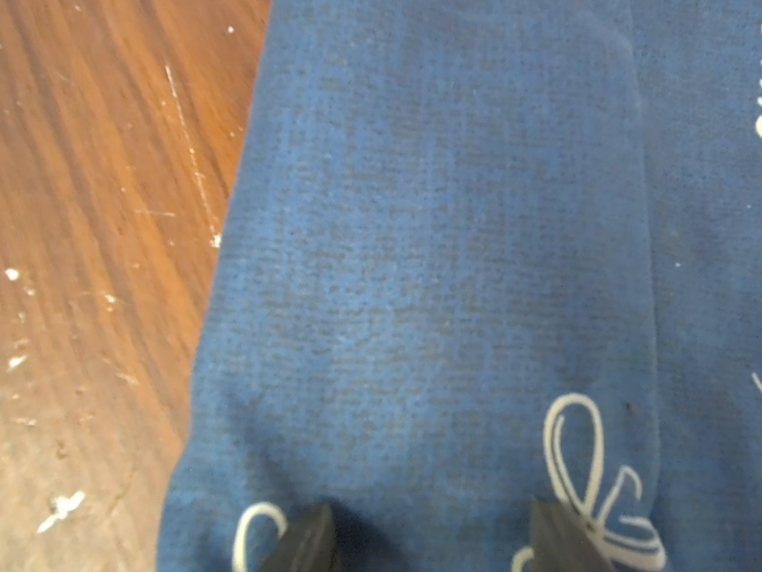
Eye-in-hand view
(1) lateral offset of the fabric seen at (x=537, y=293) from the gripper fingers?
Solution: right: 3 cm
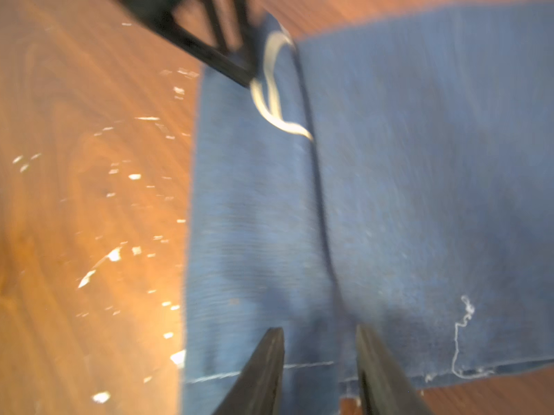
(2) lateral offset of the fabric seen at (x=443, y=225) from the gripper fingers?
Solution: right: 8 cm
